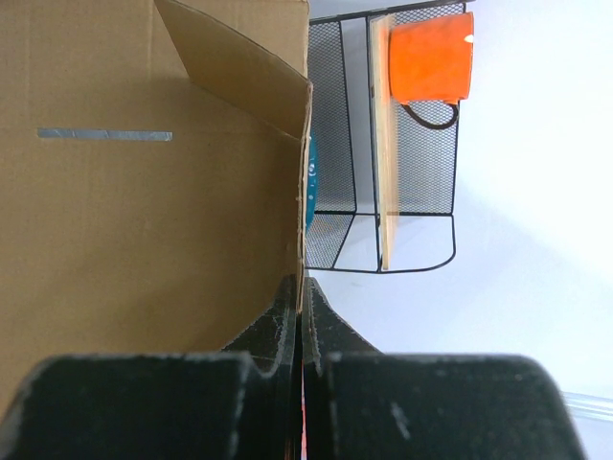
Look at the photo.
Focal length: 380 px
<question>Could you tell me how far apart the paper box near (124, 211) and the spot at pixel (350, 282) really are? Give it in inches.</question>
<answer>23.7</answer>
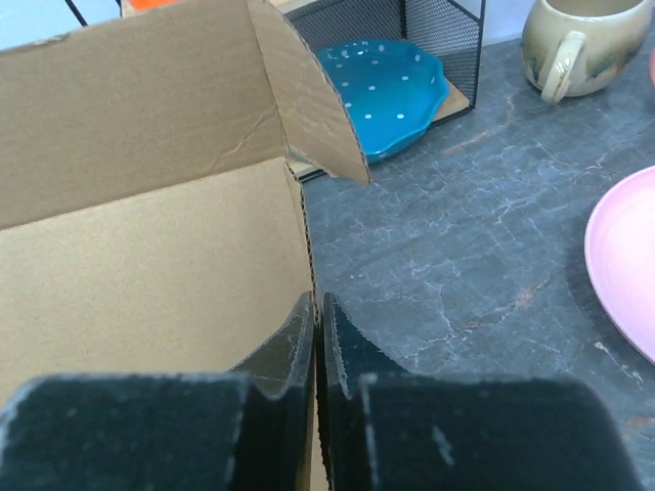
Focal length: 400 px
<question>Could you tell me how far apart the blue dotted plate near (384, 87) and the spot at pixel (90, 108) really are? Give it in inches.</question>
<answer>14.1</answer>
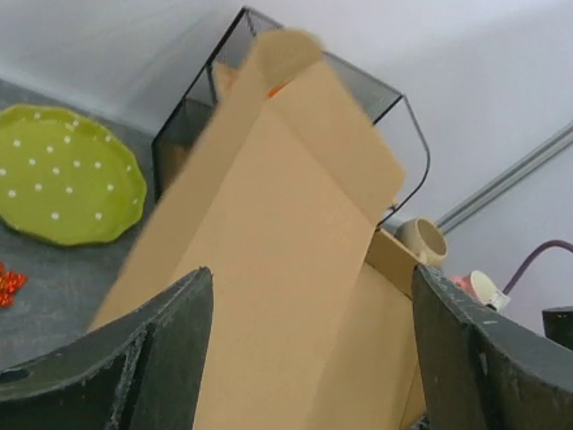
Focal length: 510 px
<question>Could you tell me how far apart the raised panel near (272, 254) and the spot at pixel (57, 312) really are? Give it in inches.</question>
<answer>10.1</answer>
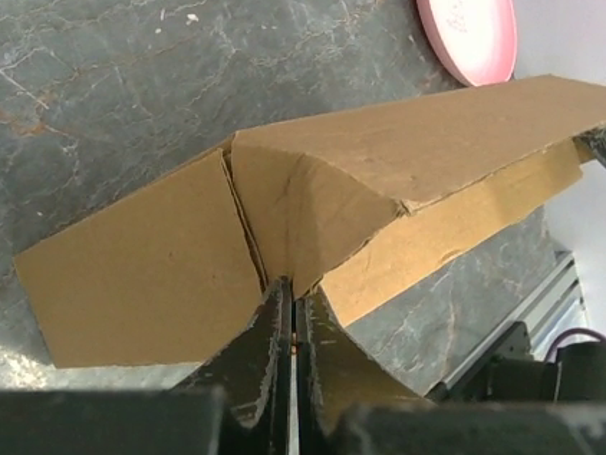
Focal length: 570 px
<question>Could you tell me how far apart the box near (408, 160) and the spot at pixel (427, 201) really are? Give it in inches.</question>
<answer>1.0</answer>
